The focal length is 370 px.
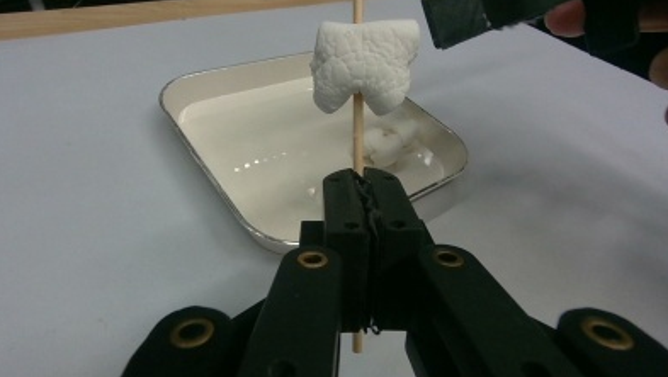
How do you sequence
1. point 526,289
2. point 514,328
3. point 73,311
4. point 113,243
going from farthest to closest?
point 526,289, point 113,243, point 73,311, point 514,328

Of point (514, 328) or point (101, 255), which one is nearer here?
point (514, 328)

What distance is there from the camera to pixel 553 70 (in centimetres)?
38.9

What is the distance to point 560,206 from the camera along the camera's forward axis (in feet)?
0.781

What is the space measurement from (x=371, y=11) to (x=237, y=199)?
0.325 metres

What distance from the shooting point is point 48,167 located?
7.37 inches

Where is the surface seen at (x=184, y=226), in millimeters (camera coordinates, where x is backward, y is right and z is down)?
(-177, -73, 19)

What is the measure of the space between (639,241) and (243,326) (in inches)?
10.27

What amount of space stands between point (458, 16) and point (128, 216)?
18.0cm

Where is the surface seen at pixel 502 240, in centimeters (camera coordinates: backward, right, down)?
(-20.9, 9.4, 2.9)

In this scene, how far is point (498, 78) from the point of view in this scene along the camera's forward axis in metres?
0.352

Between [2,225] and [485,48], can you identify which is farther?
[485,48]

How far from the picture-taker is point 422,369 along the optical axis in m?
0.072

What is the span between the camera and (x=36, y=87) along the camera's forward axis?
0.230 metres

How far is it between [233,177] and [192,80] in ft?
0.262

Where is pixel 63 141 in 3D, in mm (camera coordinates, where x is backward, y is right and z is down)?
(-202, -152, -26)

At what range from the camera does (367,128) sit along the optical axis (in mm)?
250

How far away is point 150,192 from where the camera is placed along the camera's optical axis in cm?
18.8

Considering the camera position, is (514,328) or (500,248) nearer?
(514,328)

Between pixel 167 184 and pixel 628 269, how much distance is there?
0.849 ft

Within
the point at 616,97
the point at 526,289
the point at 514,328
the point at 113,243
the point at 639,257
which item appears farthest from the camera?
the point at 616,97

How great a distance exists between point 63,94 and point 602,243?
34.5 centimetres

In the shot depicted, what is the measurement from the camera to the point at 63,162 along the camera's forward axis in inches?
7.54
